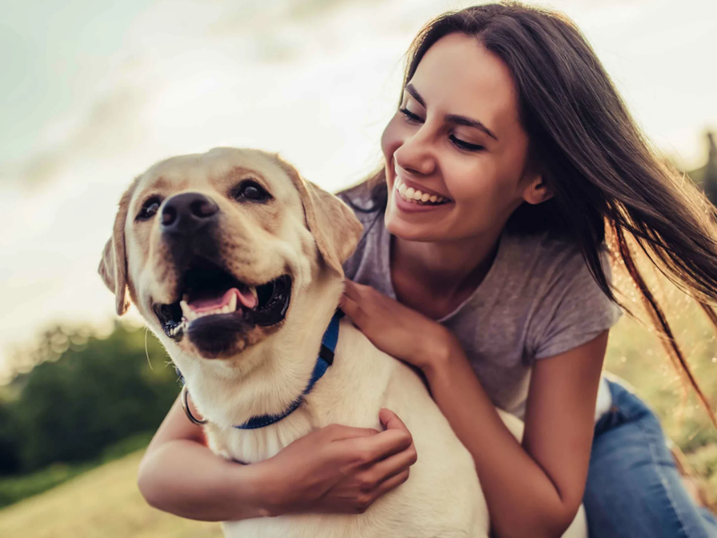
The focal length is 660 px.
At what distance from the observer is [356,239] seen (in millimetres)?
2331

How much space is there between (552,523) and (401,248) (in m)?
1.19

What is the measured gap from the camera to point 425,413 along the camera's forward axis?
2.16m

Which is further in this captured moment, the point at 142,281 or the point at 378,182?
the point at 378,182

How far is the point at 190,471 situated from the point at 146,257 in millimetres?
761

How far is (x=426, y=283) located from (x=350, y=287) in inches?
18.5

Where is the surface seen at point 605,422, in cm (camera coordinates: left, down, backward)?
(-115, 71, -303)

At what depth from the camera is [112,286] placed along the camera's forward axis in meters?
2.38

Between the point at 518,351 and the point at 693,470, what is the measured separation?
1.70m

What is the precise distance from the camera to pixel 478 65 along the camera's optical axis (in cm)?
229

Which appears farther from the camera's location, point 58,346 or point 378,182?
point 58,346

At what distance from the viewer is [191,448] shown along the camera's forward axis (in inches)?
95.1

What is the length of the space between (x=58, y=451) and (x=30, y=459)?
166 centimetres

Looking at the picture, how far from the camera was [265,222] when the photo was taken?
213cm

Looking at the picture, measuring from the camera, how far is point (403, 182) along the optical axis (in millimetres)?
2322

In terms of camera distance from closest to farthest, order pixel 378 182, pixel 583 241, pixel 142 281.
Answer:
1. pixel 142 281
2. pixel 583 241
3. pixel 378 182

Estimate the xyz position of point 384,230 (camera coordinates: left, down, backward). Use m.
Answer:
(-0.11, -0.16, -2.79)

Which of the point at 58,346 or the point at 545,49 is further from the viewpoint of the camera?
the point at 58,346

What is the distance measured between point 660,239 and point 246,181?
148cm

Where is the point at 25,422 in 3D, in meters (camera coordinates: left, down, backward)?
(15.47, 7.12, -31.06)

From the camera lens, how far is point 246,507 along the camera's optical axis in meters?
2.08

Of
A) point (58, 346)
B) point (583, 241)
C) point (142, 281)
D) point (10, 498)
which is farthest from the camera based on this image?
point (58, 346)

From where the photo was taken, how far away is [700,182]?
110 inches
